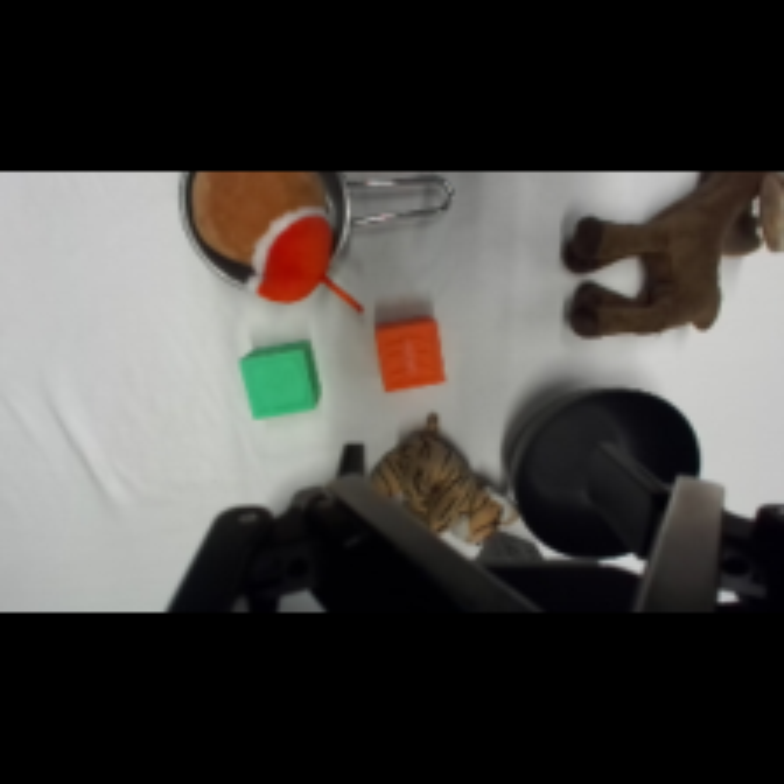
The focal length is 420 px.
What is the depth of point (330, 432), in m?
0.43
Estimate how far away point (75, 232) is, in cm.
37.6
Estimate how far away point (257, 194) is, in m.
0.30
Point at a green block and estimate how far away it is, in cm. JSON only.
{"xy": [285, 379], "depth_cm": 36.6}
